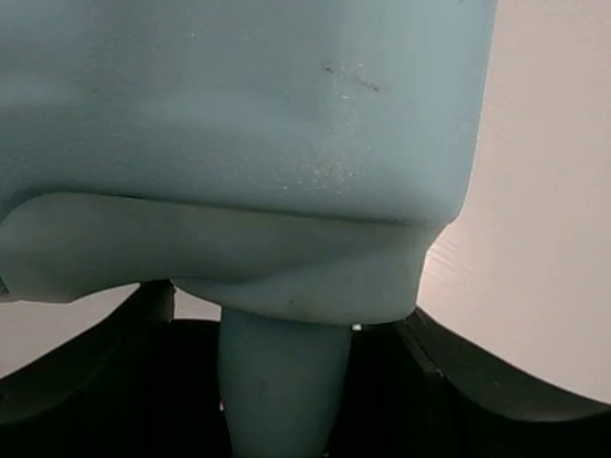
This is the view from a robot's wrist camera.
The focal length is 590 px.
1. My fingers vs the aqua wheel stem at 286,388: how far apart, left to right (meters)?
Best guess: 0.004 m right.
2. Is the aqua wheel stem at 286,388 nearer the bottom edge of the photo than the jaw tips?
Yes.
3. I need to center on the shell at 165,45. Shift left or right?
Hmm, left.
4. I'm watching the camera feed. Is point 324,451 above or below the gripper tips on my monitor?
Point 324,451 appears below the gripper tips in the image.
